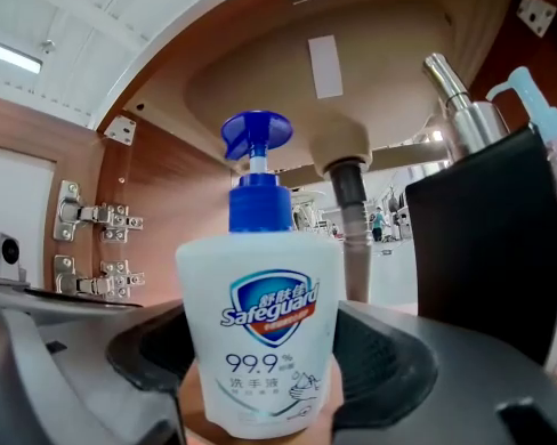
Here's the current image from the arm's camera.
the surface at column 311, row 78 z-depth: 131mm
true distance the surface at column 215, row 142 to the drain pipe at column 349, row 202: 284mm
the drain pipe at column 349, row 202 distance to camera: 185mm
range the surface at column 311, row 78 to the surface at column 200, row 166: 278mm
